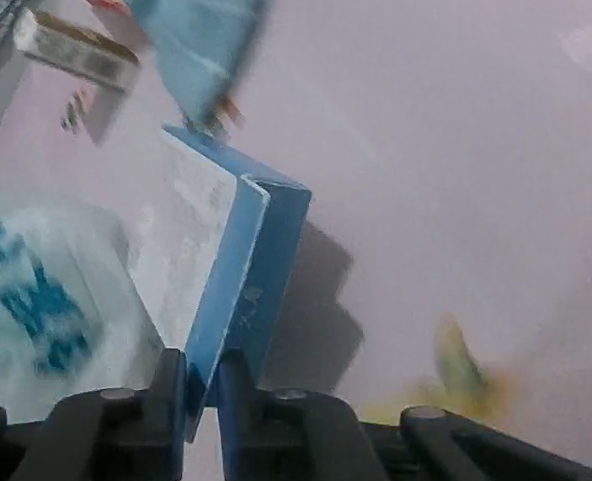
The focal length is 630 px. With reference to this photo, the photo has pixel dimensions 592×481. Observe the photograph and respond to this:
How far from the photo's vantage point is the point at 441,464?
7.6 cm

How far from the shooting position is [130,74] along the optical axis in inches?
15.67

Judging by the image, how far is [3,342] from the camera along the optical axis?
238 millimetres

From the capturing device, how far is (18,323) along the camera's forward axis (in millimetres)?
245

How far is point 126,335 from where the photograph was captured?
0.263 metres

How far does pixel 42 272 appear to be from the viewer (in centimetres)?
26.5

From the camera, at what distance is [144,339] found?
0.265 meters

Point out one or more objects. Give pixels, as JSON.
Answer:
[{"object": "flat blue-and-white packet", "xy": [247, 252]}]
